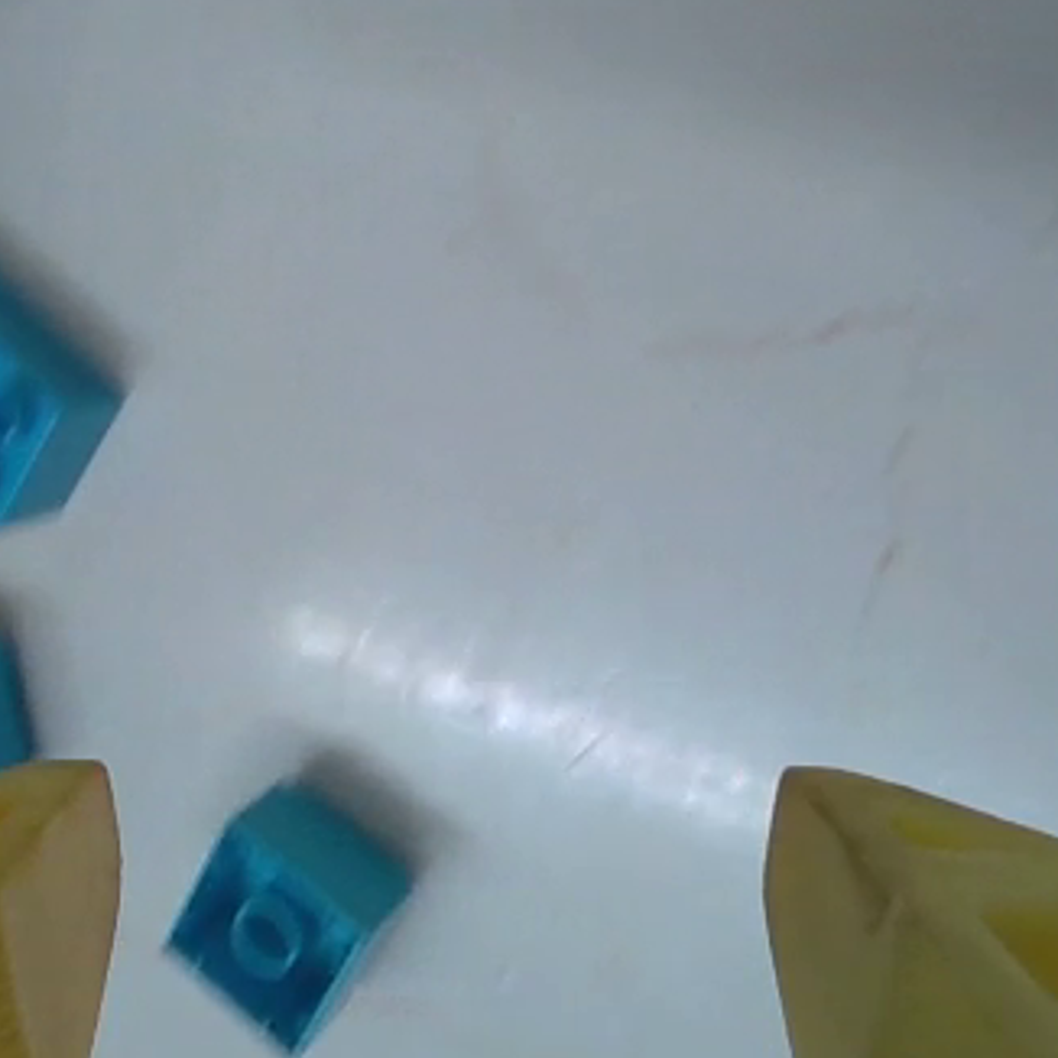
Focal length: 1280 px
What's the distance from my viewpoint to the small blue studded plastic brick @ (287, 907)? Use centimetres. 22.1 centimetres.
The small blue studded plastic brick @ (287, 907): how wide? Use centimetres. 3.1 centimetres.
